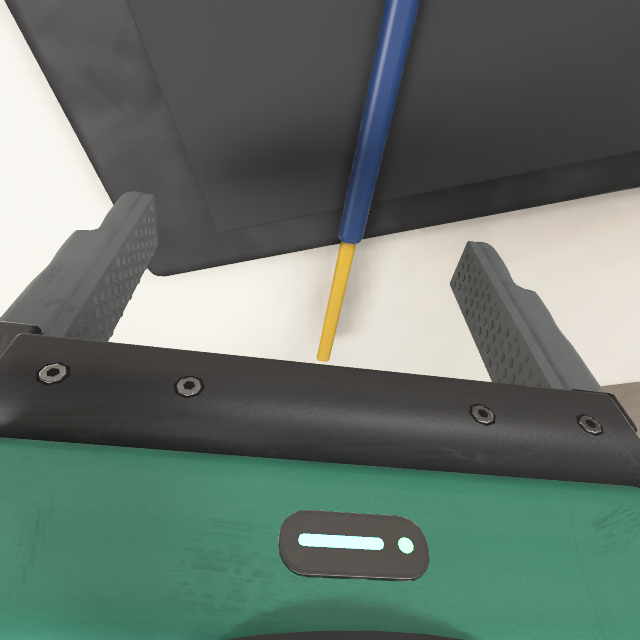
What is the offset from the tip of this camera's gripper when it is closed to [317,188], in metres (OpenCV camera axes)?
(0.001, -0.032, 0.042)

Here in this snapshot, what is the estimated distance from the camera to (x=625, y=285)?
0.27m

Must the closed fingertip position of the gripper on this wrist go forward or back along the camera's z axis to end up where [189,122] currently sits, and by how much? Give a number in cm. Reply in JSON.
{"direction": "forward", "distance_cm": 2.2}

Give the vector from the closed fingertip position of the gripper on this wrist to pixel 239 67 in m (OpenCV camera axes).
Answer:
(-0.029, -0.070, 0.010)

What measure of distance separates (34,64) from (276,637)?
23.2 cm

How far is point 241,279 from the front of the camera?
0.26 m

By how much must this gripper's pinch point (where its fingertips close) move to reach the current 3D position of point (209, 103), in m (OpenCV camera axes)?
(-0.043, -0.060, 0.018)

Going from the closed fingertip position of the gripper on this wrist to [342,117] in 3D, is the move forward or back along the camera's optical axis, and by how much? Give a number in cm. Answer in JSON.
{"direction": "forward", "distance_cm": 2.3}

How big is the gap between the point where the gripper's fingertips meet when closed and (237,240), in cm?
7.4

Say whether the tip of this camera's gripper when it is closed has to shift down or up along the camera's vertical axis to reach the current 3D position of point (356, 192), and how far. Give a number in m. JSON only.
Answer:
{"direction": "up", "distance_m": 0.028}

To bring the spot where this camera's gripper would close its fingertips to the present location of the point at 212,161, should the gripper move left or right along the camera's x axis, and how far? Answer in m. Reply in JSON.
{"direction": "left", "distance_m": 0.045}

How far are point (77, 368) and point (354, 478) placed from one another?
0.05 m

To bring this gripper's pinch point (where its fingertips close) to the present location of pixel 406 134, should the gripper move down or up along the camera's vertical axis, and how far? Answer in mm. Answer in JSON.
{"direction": "up", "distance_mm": 51}

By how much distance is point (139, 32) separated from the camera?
6.47 inches

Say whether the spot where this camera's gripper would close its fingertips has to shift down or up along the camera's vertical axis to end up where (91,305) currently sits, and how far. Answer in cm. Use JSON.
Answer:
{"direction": "down", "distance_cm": 2.5}

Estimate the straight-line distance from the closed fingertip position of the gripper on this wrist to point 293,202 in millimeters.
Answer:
54

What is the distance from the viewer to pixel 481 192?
211 millimetres

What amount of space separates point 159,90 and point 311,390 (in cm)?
16.1

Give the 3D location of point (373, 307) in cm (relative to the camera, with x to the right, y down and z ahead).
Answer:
(3.3, -0.8, 27.6)

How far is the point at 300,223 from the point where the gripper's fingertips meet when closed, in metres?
0.06
